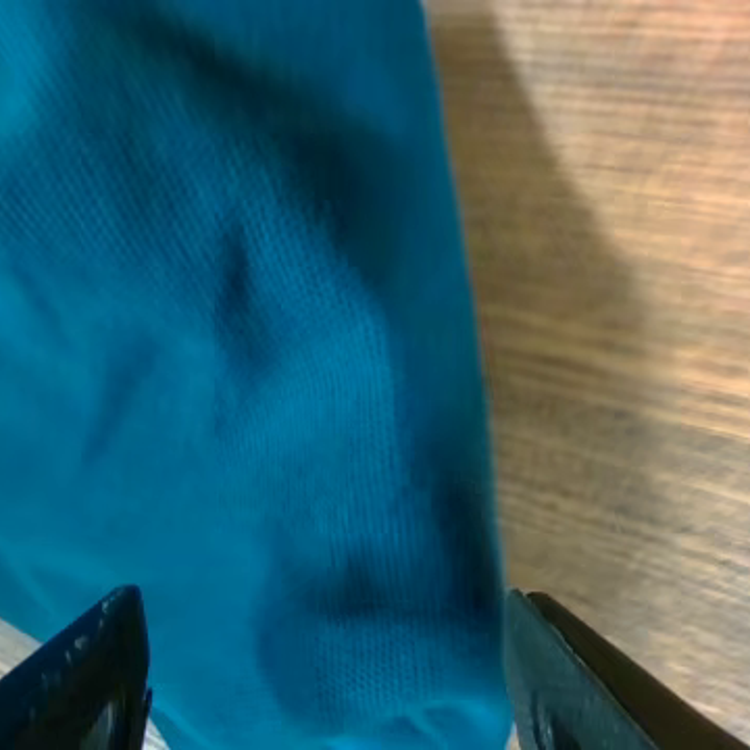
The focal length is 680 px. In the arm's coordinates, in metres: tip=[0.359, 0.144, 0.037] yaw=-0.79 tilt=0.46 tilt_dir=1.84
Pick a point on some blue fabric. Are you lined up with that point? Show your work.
Blue fabric: pixel (78, 309)
Going straight down, the gripper lands at: (411, 529)
Error right in the picture ≈ -0.077 m
Error up in the picture ≈ 0.036 m
Picture right, in the arm's axes = (cos(yaw), sin(yaw)) = (cos(-0.79), sin(-0.79)) = (0.704, -0.710)
Picture up, in the arm's axes = (-sin(yaw), cos(yaw)) = (0.710, 0.704)
Move = error right * picture right + error up * picture up = -0.077 * (0.704, -0.710) + 0.036 * (0.710, 0.704) = (-0.029, 0.080) m
Goal = tip + move = (0.359, 0.144) + (-0.029, 0.080) = (0.330, 0.224) m
Length of the move = sqrt((-0.029)^2 + 0.080^2) = 0.085 m
Lined up (within 0.02 m)? 0.085 >= 0.02, so no
